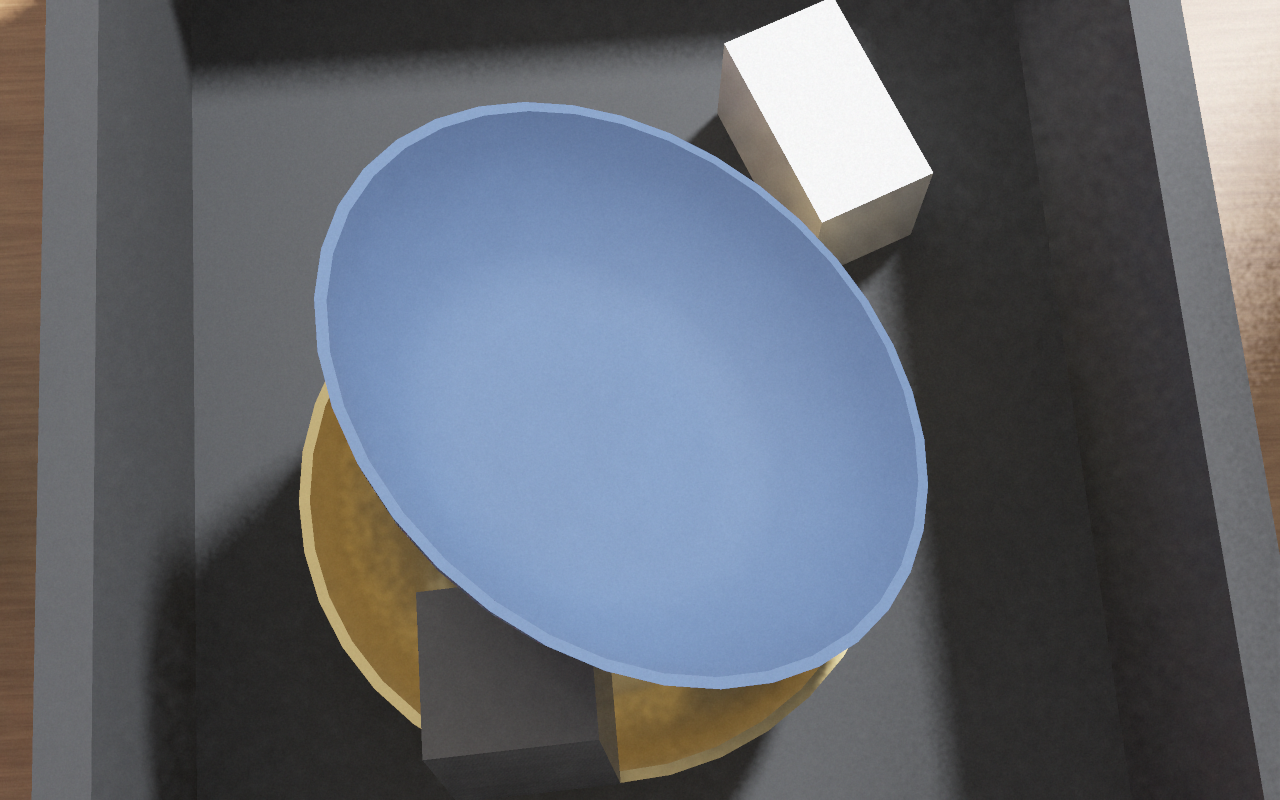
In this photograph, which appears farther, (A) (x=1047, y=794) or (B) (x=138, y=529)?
(A) (x=1047, y=794)

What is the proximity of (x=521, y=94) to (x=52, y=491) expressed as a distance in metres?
0.228

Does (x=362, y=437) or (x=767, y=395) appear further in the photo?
(x=767, y=395)

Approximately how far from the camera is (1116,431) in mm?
556

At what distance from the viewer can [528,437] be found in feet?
1.620

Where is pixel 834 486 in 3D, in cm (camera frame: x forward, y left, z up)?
(51.5, -5.2, -2.3)

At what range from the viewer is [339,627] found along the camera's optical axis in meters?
0.524

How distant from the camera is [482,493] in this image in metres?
0.478

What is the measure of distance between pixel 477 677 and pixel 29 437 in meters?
0.203

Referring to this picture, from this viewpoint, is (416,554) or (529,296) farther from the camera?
(416,554)

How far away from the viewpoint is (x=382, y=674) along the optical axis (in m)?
0.525

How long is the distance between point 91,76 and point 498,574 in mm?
173

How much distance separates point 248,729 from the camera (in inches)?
22.51

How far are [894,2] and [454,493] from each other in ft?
0.871

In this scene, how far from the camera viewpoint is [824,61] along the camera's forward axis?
586 mm

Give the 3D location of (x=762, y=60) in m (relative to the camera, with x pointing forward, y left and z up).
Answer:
(0.586, -0.037, 0.103)

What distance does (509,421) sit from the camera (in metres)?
0.494

